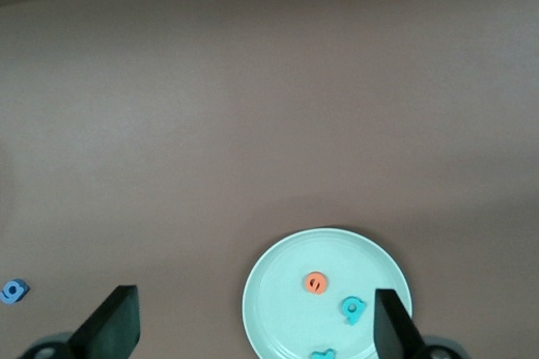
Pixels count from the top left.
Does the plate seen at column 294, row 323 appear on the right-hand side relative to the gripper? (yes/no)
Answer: yes
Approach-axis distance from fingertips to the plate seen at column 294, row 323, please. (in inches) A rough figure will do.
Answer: ~12 in
